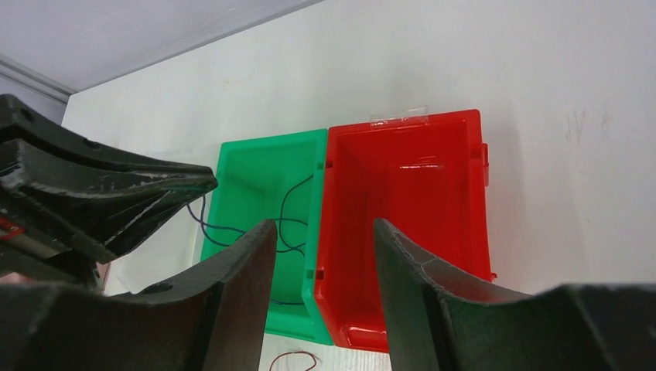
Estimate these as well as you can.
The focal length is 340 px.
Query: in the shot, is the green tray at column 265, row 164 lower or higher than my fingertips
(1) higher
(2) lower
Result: 1
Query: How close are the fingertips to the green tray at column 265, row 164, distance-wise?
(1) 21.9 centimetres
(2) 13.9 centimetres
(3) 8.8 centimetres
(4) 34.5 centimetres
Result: 1
